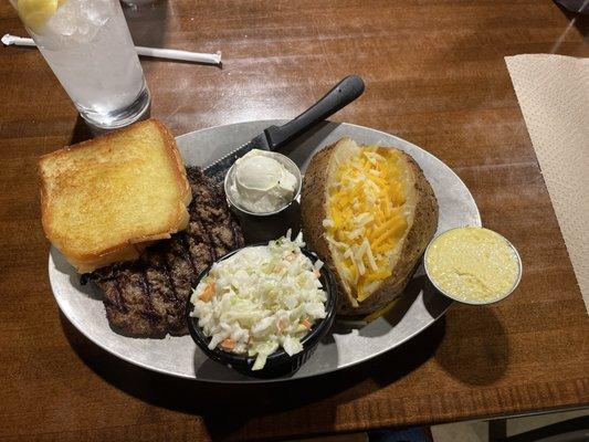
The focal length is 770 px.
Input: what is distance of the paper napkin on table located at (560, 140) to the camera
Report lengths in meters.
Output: 0.650
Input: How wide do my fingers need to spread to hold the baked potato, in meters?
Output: 0.091
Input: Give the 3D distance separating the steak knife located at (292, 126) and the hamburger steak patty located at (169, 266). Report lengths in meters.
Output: 0.150
